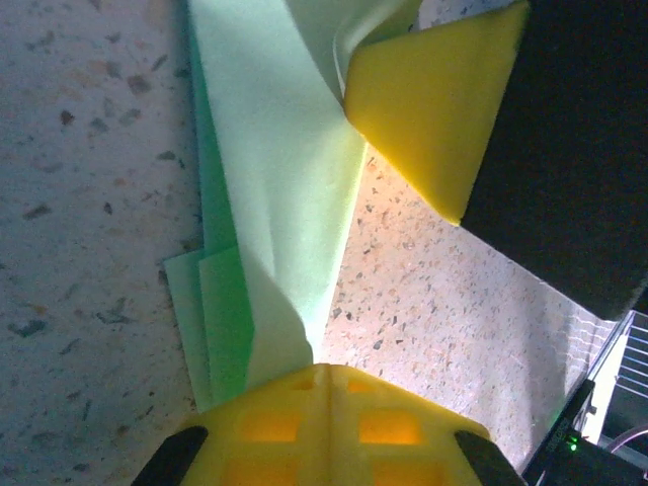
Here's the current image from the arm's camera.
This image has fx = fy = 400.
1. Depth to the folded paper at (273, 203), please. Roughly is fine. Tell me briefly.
Roughly 0.08 m.
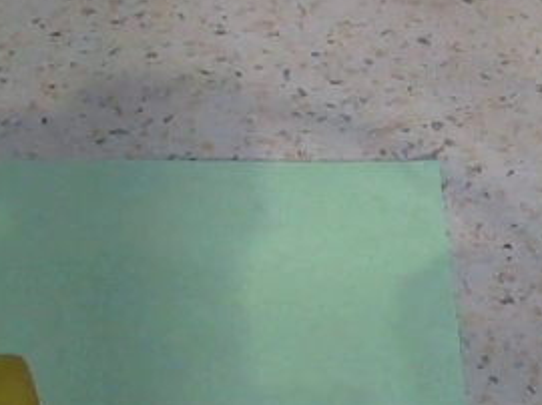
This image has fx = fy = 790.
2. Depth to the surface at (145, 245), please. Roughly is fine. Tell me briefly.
Roughly 0.21 m.
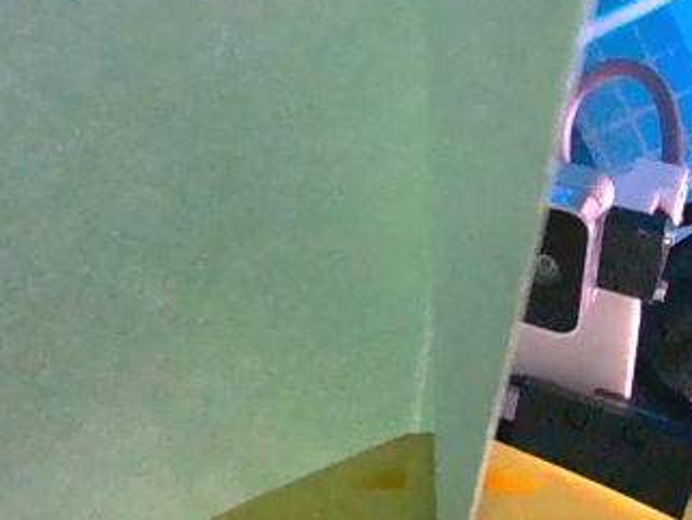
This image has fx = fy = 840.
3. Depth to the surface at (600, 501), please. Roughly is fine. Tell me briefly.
Roughly 0.08 m.
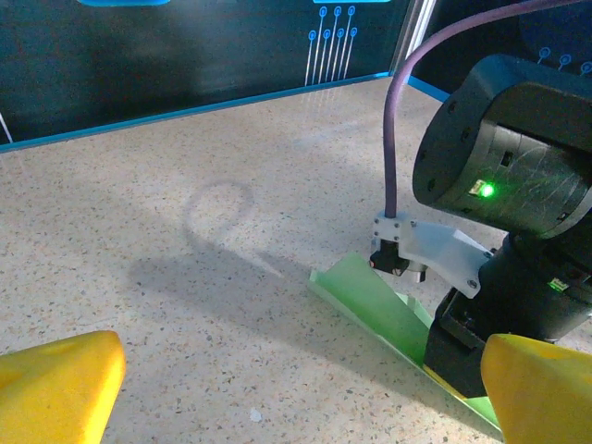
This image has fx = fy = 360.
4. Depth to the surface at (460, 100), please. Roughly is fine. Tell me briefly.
Roughly 0.16 m.
